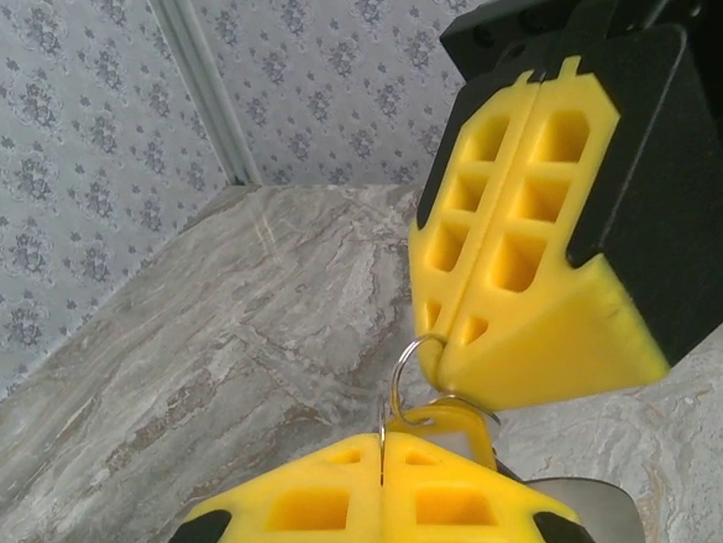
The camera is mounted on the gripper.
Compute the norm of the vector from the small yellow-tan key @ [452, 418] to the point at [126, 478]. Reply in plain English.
The point at [126, 478] lies at a distance from the small yellow-tan key @ [452, 418] of about 42 cm.
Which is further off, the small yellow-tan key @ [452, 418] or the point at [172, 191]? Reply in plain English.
Measured from the camera, the farther of the small yellow-tan key @ [452, 418] and the point at [172, 191] is the point at [172, 191].
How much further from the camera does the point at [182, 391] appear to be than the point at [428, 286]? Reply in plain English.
The point at [182, 391] is farther from the camera than the point at [428, 286] by 38 cm.
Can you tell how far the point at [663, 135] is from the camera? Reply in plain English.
The point at [663, 135] is at a depth of 7 cm.
